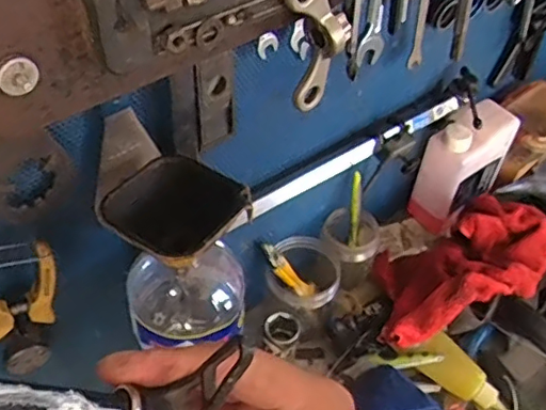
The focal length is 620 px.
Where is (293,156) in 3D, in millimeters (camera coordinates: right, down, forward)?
(23, -54, 696)

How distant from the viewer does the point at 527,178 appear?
997 mm

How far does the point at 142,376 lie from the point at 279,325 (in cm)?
55.5

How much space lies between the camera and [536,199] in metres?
0.966

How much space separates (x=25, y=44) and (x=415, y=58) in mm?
599

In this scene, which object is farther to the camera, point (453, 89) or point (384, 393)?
point (453, 89)

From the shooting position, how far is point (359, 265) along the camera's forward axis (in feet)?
2.717

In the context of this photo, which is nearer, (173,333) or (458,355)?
(173,333)

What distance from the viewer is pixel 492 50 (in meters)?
0.841

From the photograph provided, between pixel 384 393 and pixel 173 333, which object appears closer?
pixel 173 333

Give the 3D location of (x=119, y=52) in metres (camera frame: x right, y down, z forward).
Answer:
(-0.046, -0.046, 0.189)

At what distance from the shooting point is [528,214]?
833 millimetres

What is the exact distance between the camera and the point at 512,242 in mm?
835

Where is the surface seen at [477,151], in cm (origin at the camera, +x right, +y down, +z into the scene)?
(28.4, -7.5, 85.9)

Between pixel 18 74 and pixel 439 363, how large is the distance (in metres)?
0.677

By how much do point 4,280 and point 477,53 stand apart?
2.146 ft

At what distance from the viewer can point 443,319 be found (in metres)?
0.740

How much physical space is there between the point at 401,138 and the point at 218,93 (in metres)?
0.292

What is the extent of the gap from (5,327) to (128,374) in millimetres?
348

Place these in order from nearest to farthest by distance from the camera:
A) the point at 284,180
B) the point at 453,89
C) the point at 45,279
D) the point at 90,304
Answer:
the point at 45,279
the point at 90,304
the point at 284,180
the point at 453,89

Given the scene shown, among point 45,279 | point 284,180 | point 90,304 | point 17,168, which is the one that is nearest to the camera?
point 17,168

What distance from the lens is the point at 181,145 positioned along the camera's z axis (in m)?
0.545

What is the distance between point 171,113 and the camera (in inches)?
20.38
